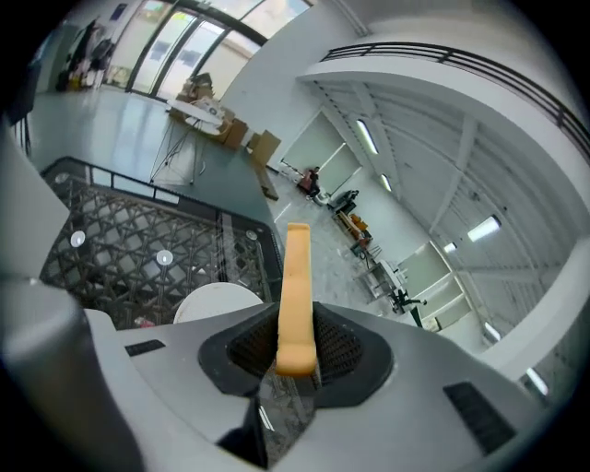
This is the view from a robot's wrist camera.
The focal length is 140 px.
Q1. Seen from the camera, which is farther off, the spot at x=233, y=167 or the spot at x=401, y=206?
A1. spot at x=401, y=206

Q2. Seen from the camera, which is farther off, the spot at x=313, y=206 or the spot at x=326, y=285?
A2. spot at x=313, y=206

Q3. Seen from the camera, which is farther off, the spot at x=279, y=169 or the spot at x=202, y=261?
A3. spot at x=279, y=169

